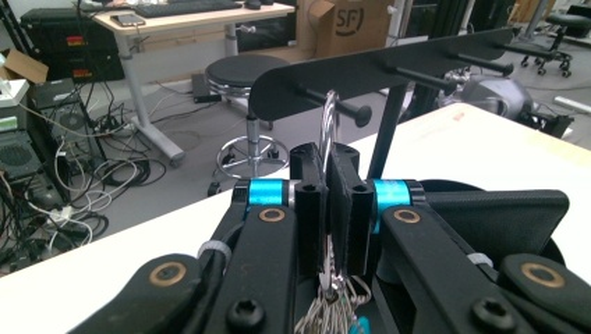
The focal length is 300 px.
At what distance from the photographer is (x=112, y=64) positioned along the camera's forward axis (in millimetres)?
2141

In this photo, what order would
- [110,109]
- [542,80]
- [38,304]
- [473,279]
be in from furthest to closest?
[542,80] → [110,109] → [38,304] → [473,279]

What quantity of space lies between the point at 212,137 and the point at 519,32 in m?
3.463

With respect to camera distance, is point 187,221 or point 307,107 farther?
point 187,221

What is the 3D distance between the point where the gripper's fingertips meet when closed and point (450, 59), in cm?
16.1

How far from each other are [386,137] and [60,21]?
2.513m

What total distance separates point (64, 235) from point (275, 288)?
52.96 inches

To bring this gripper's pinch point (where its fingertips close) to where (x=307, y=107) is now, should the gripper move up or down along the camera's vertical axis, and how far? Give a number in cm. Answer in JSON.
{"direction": "up", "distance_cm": 3.7}

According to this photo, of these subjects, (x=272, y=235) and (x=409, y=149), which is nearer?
(x=272, y=235)

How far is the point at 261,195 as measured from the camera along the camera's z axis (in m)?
0.089

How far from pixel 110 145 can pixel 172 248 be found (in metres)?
1.552

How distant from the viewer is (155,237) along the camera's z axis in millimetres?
304

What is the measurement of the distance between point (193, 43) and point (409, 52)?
5.295 ft

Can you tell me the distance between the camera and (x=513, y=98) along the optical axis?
1.615 m

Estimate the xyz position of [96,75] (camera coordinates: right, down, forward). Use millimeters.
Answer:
(-1429, -657, 2156)

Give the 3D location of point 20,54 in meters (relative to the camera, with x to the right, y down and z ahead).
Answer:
(-1.729, -0.705, 1.887)

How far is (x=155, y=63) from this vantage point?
150.0 cm

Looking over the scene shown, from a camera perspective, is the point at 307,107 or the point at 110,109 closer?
the point at 307,107

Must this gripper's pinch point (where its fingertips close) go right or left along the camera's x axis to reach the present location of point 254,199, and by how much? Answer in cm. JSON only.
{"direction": "left", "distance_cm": 2.2}

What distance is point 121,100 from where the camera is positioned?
1939mm

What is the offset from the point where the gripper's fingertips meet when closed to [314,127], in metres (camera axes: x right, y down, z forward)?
(0.101, -0.245, 1.695)

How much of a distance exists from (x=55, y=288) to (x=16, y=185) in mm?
1164

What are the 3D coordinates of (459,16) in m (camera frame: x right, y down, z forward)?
(0.597, -0.553, 1.096)

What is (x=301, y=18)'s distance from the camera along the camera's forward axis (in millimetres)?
2504

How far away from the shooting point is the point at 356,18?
2.283m

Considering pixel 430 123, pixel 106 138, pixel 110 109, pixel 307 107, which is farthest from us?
pixel 110 109

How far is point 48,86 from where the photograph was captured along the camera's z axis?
1340 millimetres
